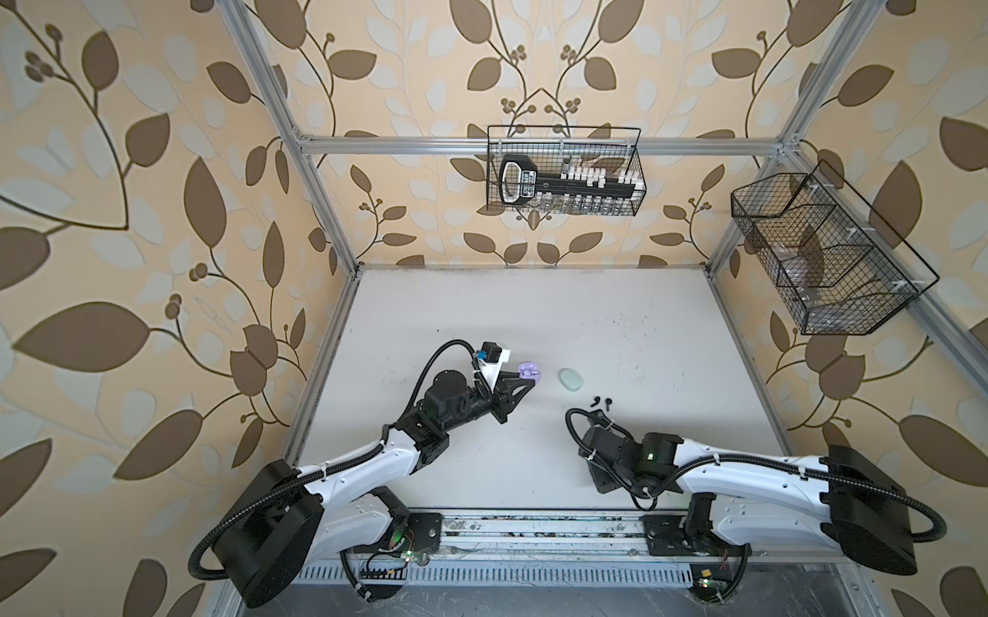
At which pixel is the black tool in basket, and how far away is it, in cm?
(521, 180), 84.8 cm
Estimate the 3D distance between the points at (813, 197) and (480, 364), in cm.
79.5
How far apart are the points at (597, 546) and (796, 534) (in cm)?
35.3
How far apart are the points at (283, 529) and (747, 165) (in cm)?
120.9
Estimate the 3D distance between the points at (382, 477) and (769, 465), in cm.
52.0
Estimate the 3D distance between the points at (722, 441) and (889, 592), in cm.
33.8
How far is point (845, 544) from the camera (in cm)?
43.6
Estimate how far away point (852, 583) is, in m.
0.702
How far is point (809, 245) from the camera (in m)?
0.823
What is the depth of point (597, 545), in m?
0.739
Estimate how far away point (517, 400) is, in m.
0.742
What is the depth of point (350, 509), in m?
0.581
